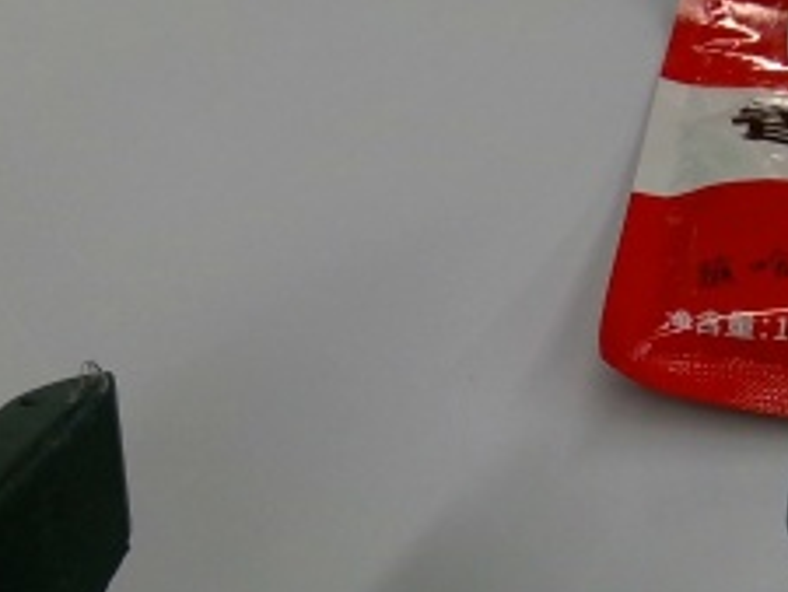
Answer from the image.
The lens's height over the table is 15.1 cm.
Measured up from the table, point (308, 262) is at 0.0 cm.
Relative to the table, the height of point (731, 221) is 1.5 cm.
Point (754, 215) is 1.7 cm above the table.
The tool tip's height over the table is 5.3 cm.
